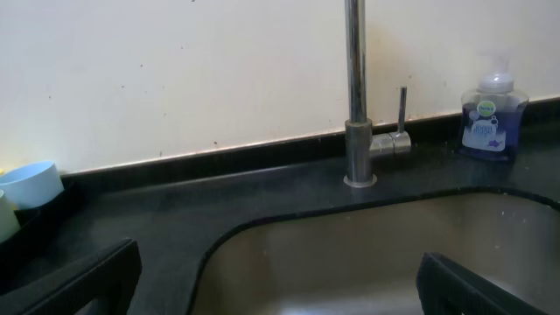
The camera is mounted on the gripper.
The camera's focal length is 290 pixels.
<question>Along the gripper's pointing direction, would the faucet at x=354, y=88 lie beyond a 220 mm advance?</question>
<answer>Yes.</answer>
<question>The faucet at x=354, y=88 is on the left or the right of the end effector?</question>
<answer>Pretty sure it's right.</answer>
